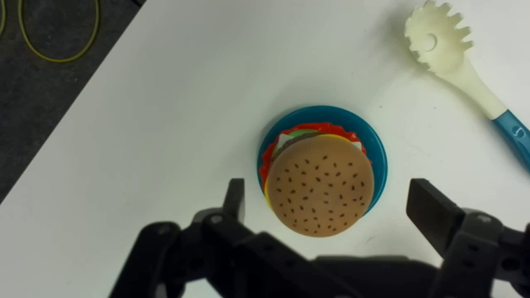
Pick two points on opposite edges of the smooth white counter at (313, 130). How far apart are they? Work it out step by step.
Real span ≈ 37.8 cm
Opposite edges: (34, 157), (481, 114)
Span in pixels = √((481 - 34)² + (157 - 114)²) = 449 px
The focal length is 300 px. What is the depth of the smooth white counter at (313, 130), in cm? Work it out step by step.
Depth = focal length · real span / span in pixels = 300 · 37.8 / 449 = 25.3 cm
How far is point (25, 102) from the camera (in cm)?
117.0
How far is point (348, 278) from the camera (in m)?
0.087
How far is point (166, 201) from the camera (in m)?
0.272
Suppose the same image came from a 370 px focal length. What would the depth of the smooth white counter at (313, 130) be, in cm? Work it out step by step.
Depth = focal length · real span / span in pixels = 370 · 37.8 / 449 = 31.1 cm
